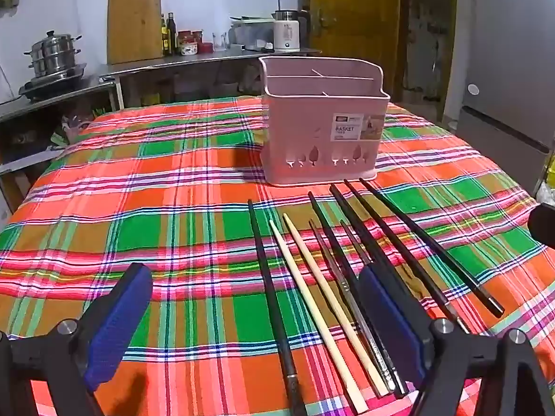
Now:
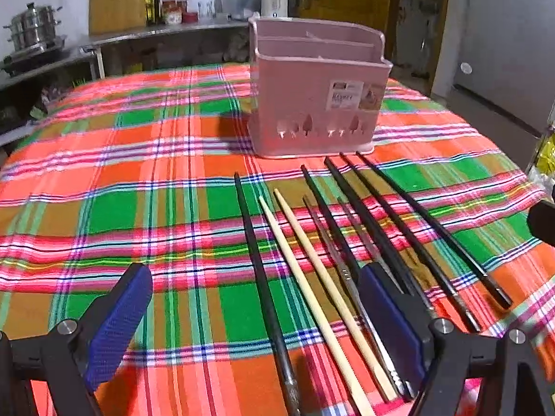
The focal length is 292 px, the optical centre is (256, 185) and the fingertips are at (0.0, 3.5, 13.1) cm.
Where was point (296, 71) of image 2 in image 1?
[302, 107]
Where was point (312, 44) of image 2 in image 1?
[317, 80]
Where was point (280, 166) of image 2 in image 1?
[289, 193]
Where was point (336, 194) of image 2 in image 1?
[339, 217]
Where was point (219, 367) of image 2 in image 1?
[231, 362]
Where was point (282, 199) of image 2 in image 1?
[290, 222]
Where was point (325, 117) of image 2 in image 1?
[330, 147]
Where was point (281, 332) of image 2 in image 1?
[285, 335]
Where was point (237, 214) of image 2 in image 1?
[250, 235]
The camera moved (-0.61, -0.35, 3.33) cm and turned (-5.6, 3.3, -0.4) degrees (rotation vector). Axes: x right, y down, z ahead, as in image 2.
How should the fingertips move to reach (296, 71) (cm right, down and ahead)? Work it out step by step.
Same point in image 1: (302, 107)
Lens distortion: small
Corrected for the turn = (302, 107) rotated by (5.6, -3.3, 0.4) degrees = (287, 76)
Disparity in x = 287 - 296 = -9 px, too small to triangulate
Depth by eye: about 26.3 cm
Right of the camera: about 3.9 cm
Down from the camera: about -11.0 cm
From the fingertips = (right, down, depth) - fingertips = (3.9, -11.0, 26.3) - (0.0, 3.5, 13.1) = (3.9, -14.5, 13.2) cm
If I closed now, would that point be between the fingertips? no
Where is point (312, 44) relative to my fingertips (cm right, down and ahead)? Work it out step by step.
Same point in image 1: (317, 80)
Lens distortion: too large to triangulate
Depth by eye: about 28.9 cm
Right of the camera: about 6.1 cm
Down from the camera: about -15.6 cm
From the fingertips = (right, down, depth) - fingertips = (6.1, -15.6, 28.9) - (0.0, 3.5, 13.1) = (6.1, -19.1, 15.8) cm
If I closed now, would that point be between the fingertips? no
